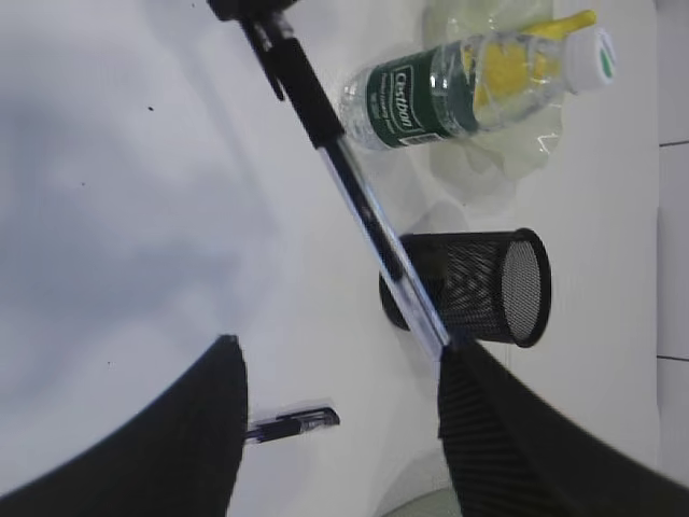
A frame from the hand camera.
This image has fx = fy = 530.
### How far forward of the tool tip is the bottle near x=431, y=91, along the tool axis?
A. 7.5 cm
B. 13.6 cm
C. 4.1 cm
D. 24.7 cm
D.

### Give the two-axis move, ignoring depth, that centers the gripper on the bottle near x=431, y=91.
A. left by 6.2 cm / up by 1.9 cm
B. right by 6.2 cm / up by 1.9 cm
B.

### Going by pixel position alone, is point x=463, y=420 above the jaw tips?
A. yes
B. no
B.

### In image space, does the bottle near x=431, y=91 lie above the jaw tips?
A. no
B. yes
B.

